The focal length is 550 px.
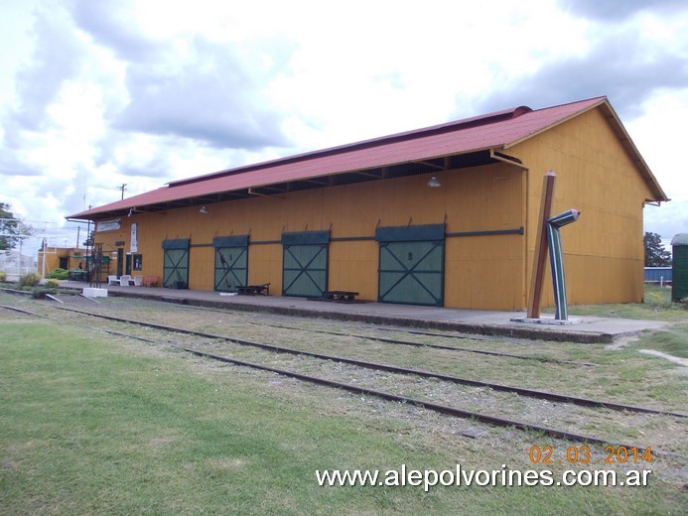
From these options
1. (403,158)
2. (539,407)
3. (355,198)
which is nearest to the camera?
(539,407)

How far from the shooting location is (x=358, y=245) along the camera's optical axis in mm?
20734

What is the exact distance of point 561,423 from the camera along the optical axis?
225 inches

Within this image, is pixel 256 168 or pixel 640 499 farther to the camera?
pixel 256 168

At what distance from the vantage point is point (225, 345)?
433 inches

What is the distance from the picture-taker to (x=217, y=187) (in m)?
28.0

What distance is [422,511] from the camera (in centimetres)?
362

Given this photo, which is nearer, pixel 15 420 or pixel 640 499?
pixel 640 499

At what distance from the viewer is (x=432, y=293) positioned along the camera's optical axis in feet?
60.0

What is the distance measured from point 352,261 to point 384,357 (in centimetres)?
1130

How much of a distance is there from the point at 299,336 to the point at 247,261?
14074 mm

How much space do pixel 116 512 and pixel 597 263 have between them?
1998cm

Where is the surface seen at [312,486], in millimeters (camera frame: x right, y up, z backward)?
(-229, -1647, -3945)

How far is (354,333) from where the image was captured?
42.6 feet

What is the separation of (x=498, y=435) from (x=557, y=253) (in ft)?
29.0

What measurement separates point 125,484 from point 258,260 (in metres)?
21.6

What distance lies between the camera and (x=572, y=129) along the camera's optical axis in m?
19.2

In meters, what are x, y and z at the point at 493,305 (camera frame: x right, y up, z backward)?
(4.56, -1.43, -16.66)

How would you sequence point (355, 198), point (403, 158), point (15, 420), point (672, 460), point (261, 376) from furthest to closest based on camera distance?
1. point (355, 198)
2. point (403, 158)
3. point (261, 376)
4. point (15, 420)
5. point (672, 460)

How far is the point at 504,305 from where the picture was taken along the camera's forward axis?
645 inches

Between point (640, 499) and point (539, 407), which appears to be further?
point (539, 407)

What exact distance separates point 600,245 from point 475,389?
1562 centimetres

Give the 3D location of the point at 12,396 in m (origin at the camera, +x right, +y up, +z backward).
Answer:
(-3.81, -1.59, -6.30)
